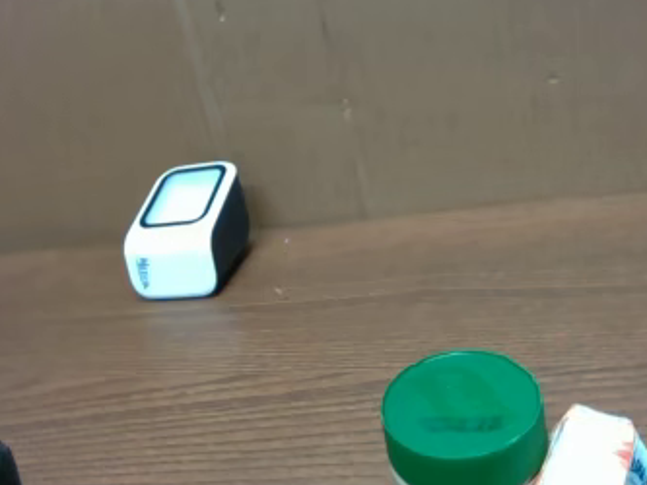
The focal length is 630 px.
- Which is horizontally closer to the image's left edge, the white barcode scanner or the jar?
- The white barcode scanner
- Turning the picture a quarter turn counterclockwise, is the white barcode scanner then above or below the jar?
- Below
- Which of the jar or the white barcode scanner could a straight wire from the camera reach only using the longer length?
- The white barcode scanner
- If they were matching objects, which would take up more pixels in this wrist-camera shot, the jar or the white barcode scanner?
- The jar
